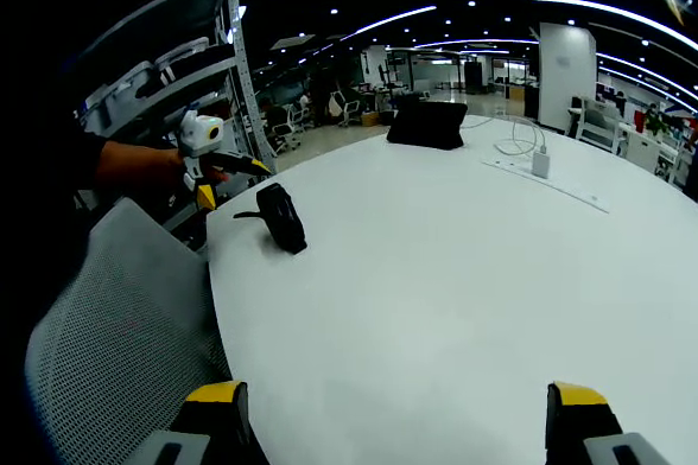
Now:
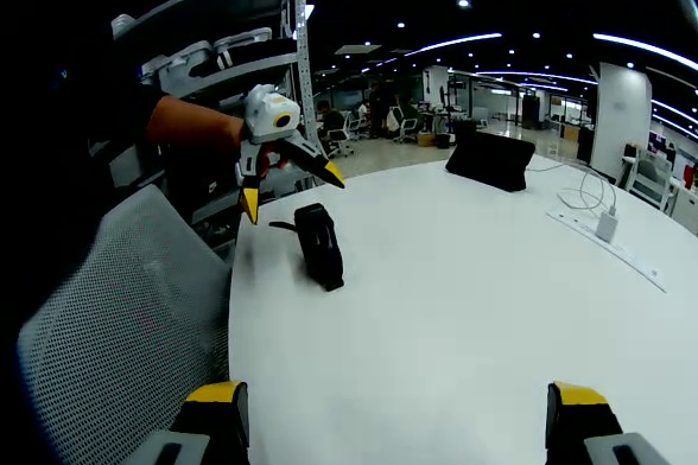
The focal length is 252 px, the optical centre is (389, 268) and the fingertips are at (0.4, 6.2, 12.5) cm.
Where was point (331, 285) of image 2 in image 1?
[297, 248]
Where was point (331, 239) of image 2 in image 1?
[291, 210]
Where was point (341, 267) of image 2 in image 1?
[302, 232]
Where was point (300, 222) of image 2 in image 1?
[262, 201]
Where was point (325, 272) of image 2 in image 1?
[290, 239]
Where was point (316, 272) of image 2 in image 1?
[282, 240]
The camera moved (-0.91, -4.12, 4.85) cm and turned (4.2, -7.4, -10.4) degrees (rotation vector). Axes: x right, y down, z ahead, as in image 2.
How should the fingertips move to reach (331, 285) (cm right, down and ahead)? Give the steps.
Same point in image 1: (297, 248)
Lens distortion: small
Corrected for the turn = (297, 248) rotated by (-4.2, 7.4, 10.4) degrees = (336, 254)
Parallax in y = 254 − 285 = -31 px
Pixels from centre = 254 − 268 = -14 px
Depth = (focal length × move down − pixels from centre × move ahead) ÷ parallax = (252 × (-4.12) − (-14) × 4.85) ÷ (-31) = (-1038.24 − (-67.9)) ÷ (-31) = -970.34 ÷ (-31) = 31.3 cm
Right of the camera = (x − centre x) × depth ÷ focal length = (331 − 389) × 31.3 ÷ 252 = -7.2 cm
Down from the camera = (y − centre y) × depth ÷ focal length = (285 − 268) × 31.3 ÷ 252 = 2.1 cm
Offset = (right, down, depth) − fingertips = (-7.2, 2.1, 31.3) − (0.4, 6.2, 12.5) = (-7.6, -4.1, 18.8) cm
Between the fingers? no
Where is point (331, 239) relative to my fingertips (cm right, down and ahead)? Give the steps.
Same point in image 1: (291, 210)
Lens distortion: too large to triangulate
Depth ≈ 29.8 cm
Right of the camera ≈ -7.0 cm
Down from the camera ≈ -3.6 cm
Offset = (right, down, depth) − fingertips = (-7.0, -3.6, 29.8) − (0.4, 6.2, 12.5) = (-7.4, -9.8, 17.3) cm
Between the fingers? no
